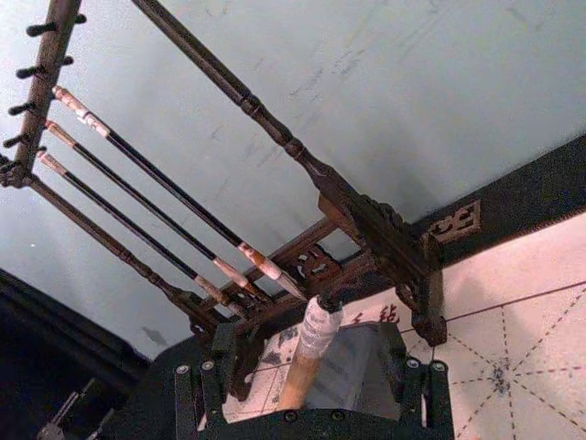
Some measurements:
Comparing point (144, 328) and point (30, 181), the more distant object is point (144, 328).
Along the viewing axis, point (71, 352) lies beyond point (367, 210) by 637 millimetres.
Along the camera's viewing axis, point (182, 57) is 360 millimetres out.
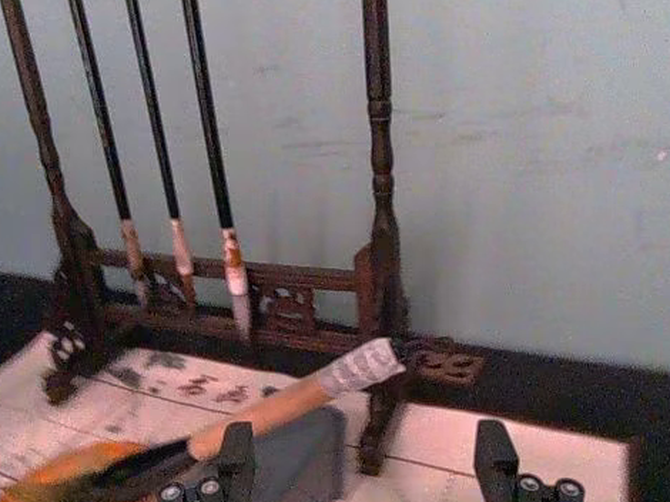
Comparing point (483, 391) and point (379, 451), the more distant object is point (483, 391).
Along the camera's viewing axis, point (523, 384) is 396 millimetres out.
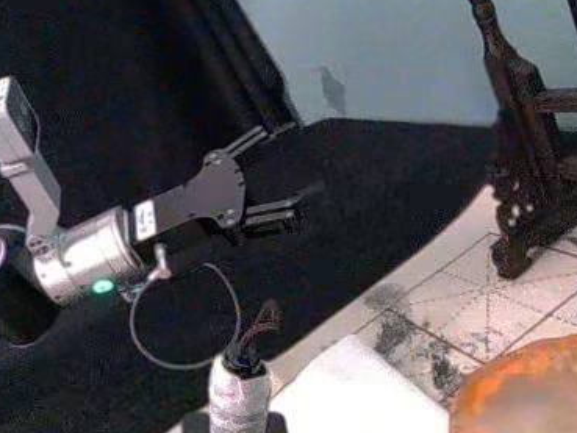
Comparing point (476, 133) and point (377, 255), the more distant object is point (476, 133).
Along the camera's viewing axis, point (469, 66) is 631 millimetres out.
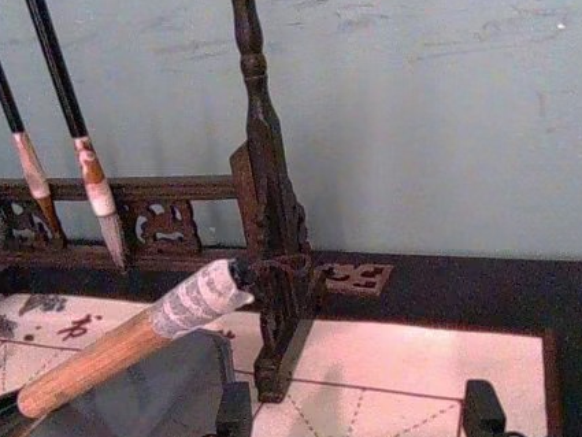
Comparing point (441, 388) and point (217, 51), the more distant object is point (217, 51).
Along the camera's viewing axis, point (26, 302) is 419 millimetres out.
